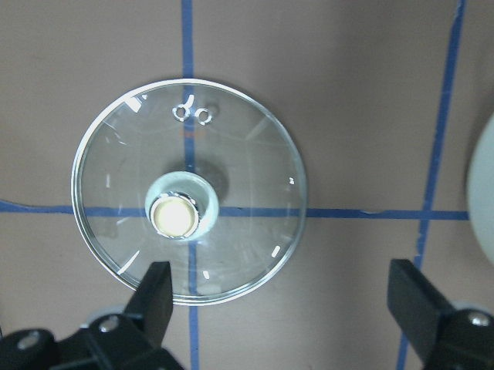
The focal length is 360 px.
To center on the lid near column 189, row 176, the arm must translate left.
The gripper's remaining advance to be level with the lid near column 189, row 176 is 18 centimetres.
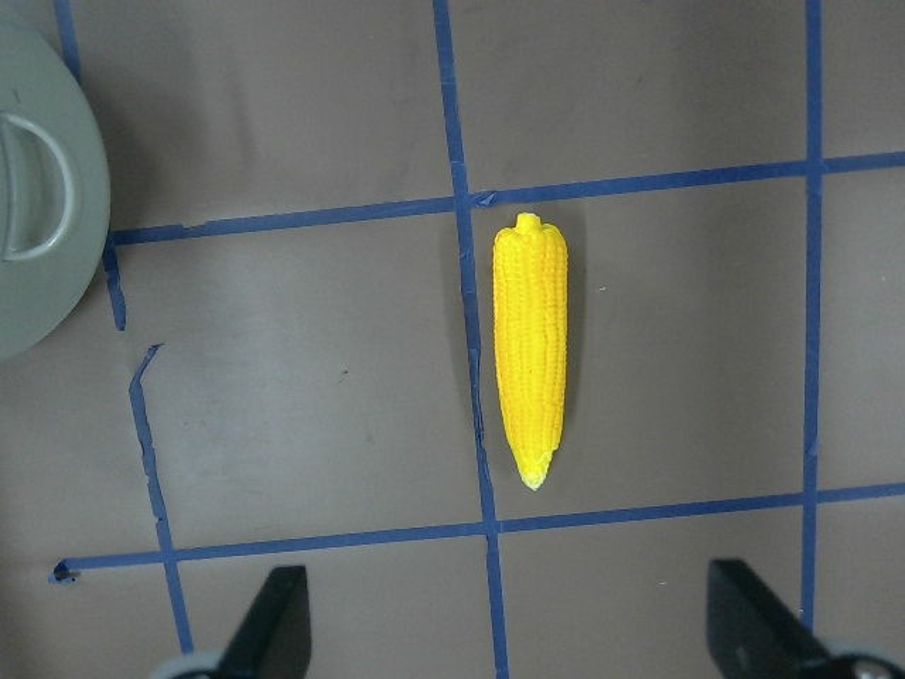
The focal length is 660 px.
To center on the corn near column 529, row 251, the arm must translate right.
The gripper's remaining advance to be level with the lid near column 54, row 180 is 20 centimetres.
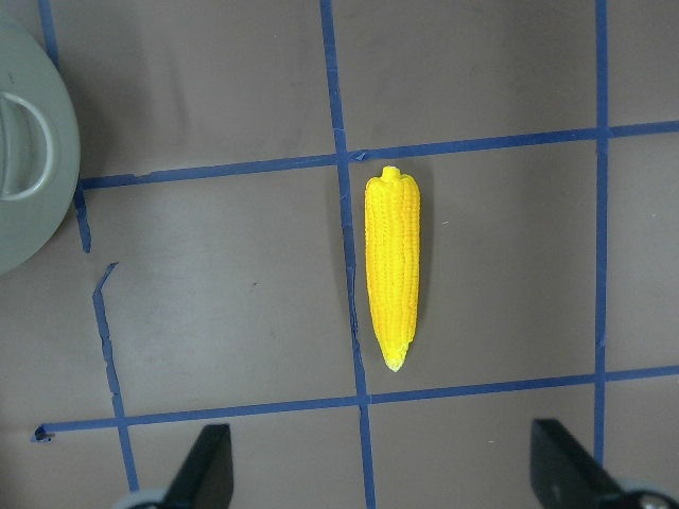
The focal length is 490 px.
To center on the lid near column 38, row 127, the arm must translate left.
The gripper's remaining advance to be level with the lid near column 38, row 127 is 20 centimetres.
